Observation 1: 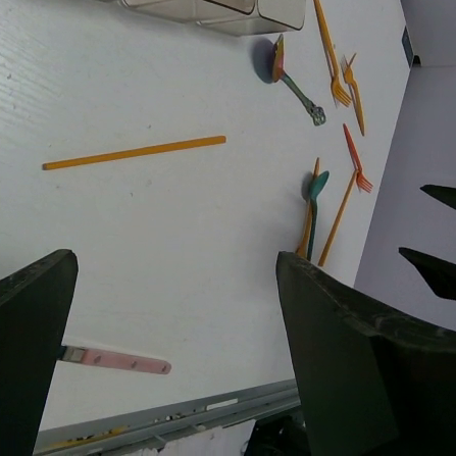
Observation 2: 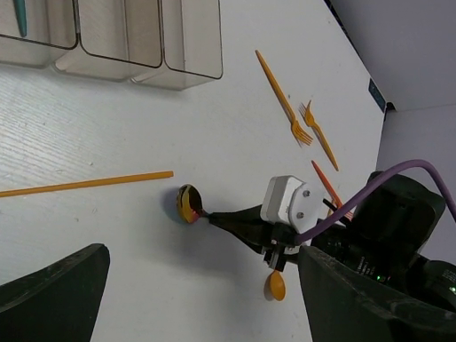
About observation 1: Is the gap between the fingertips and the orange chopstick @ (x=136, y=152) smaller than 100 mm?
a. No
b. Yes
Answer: a.
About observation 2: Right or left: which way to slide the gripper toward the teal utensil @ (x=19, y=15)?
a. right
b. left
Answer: b.
